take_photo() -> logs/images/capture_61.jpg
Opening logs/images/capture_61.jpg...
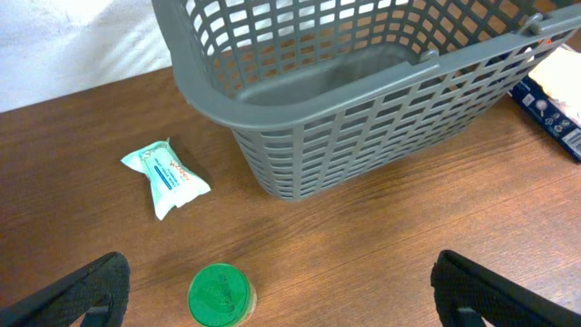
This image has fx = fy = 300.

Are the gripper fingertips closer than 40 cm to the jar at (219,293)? Yes.
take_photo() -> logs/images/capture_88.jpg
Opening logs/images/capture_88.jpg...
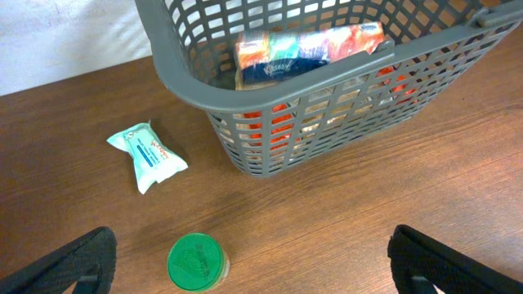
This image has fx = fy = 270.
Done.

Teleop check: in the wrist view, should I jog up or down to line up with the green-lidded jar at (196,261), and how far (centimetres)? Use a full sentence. Aligning the fingers with the green-lidded jar at (196,261), as seen in the wrist camera, takes a vertical move of 19.1 cm down.
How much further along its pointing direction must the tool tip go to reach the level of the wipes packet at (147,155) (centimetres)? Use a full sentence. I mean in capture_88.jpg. Measured along the approach axis, the fingertips are short of the wipes packet at (147,155) by 32.3 cm.
